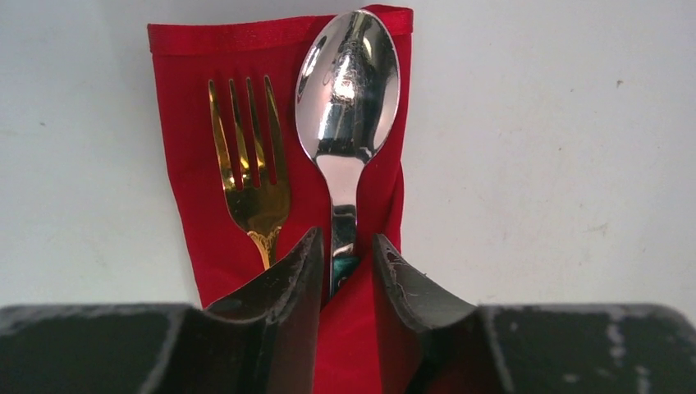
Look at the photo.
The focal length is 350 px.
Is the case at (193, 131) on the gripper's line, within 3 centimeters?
no
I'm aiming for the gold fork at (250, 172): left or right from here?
left
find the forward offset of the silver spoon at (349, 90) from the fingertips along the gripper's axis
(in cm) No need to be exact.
3 centimeters
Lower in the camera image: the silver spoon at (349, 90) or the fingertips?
the fingertips
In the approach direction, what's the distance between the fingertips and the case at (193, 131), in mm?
27 millimeters
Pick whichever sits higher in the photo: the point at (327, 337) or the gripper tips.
the gripper tips
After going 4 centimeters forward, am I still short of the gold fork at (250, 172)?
no
